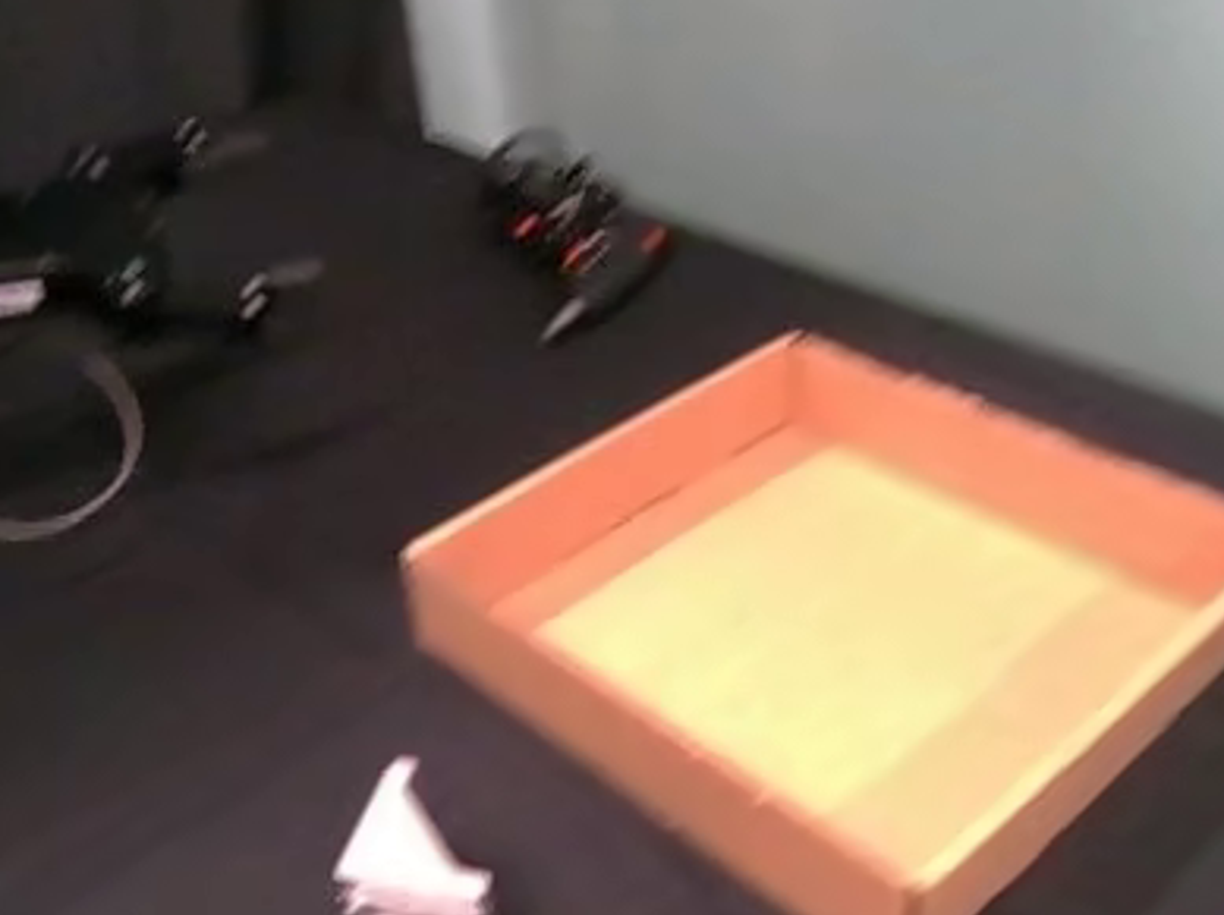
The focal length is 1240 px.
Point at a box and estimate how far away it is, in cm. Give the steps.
Pixel: (857, 602)
Endpoints: (632, 417), (1118, 775)
Size in pixels = √((1118 − 632)² + (775 − 417)²) = 604 px
True size ≈ 20.5 cm
Depth = focal length × true size / size in pixels = 1240 × 20.5 / 604 = 42.1 cm
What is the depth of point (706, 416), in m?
0.486
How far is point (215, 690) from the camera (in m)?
0.427
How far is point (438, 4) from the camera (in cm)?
113.0
